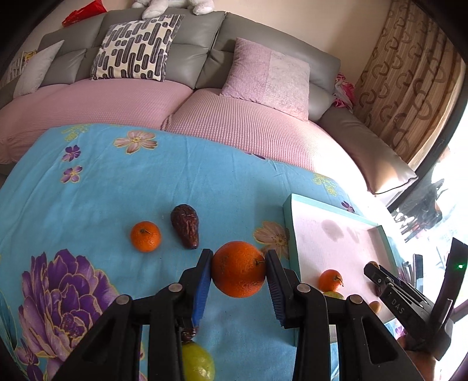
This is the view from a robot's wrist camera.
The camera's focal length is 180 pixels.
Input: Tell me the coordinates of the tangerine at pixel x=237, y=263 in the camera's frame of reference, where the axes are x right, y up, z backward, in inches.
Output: (0.0, -1.4, -4.1)
